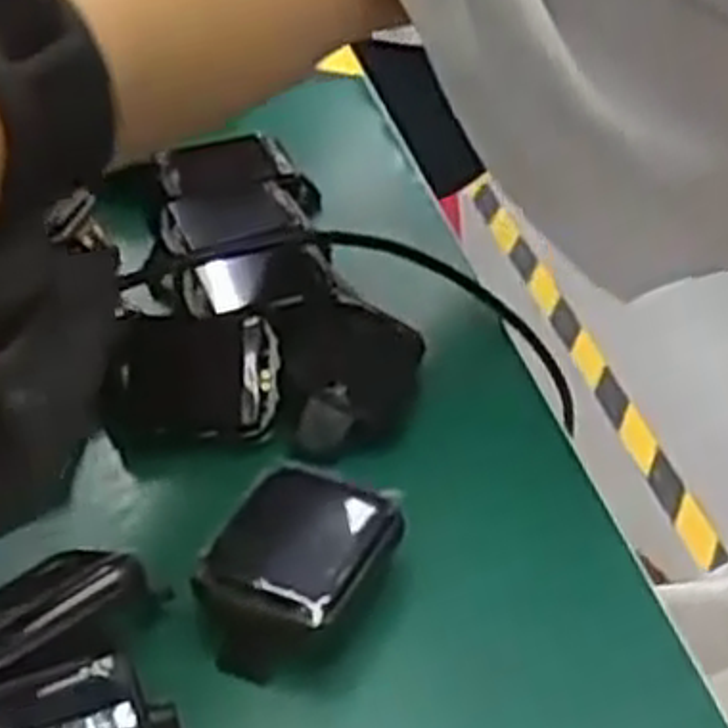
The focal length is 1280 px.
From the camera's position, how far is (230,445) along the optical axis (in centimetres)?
32.8

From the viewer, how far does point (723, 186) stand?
1.113ft

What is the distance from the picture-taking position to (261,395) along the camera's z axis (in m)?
0.331

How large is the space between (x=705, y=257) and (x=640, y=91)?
71 mm

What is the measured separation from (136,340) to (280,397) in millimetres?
40

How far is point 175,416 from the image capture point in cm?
33.2

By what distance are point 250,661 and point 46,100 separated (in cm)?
12.5

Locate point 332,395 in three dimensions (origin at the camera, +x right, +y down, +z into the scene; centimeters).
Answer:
(-0.8, 0.8, 32.3)

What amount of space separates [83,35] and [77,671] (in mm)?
114

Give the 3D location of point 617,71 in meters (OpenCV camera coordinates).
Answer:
(0.062, -0.070, 0.315)

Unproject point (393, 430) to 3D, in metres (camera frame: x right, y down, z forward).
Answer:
(0.008, 0.017, 0.330)

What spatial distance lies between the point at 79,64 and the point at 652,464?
51.82 inches

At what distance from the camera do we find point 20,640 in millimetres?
256

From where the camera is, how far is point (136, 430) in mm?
328

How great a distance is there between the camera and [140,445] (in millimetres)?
326

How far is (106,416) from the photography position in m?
0.327

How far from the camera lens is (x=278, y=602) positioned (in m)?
0.267
